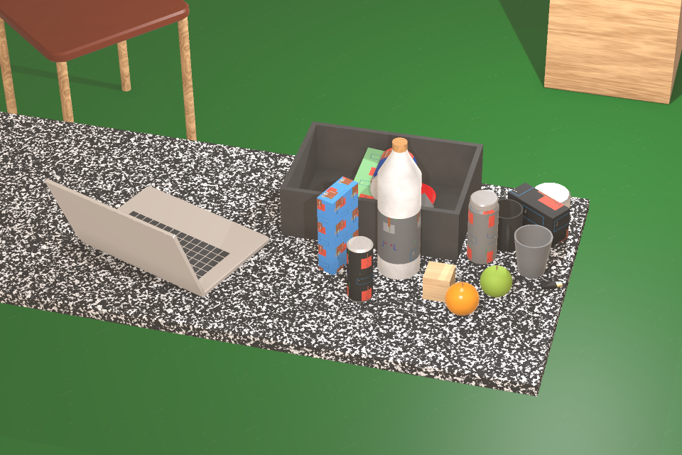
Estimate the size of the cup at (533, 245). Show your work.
Real span ≈ 10.9 cm
Edges: (533, 225), (533, 278)
Span in pixels = 278 - 225 = 53 px
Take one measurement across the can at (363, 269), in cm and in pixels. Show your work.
Real span ≈ 5.2 cm
Edges: (347, 269), (373, 269)
Span in pixels = 373 - 347 = 26 px
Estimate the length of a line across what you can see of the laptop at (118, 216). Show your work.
Real span ≈ 42.0 cm
Edges: (48, 186), (238, 267)
Span in pixels = √((238 - 48)² + (267 - 186)²) = 207 px
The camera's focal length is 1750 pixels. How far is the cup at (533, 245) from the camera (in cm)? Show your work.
Depth = focal length · real span / span in pixels = 1750 · 10.9 / 53 = 359.9 cm
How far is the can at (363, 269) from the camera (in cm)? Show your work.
Depth = focal length · real span / span in pixels = 1750 · 5.2 / 26 = 350.0 cm
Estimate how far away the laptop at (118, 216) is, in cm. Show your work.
Depth = focal length · real span / span in pixels = 1750 · 42.0 / 207 = 355.1 cm
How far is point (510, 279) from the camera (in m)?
3.515
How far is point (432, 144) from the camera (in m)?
3.784
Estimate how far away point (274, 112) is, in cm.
524.9
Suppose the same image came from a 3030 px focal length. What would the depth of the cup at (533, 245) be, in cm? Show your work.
Depth = focal length · real span / span in pixels = 3030 · 10.9 / 53 = 623.2 cm
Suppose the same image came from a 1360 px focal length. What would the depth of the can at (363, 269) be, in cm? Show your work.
Depth = focal length · real span / span in pixels = 1360 · 5.2 / 26 = 272.0 cm
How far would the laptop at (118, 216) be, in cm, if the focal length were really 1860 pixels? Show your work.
Depth = focal length · real span / span in pixels = 1860 · 42.0 / 207 = 377.4 cm
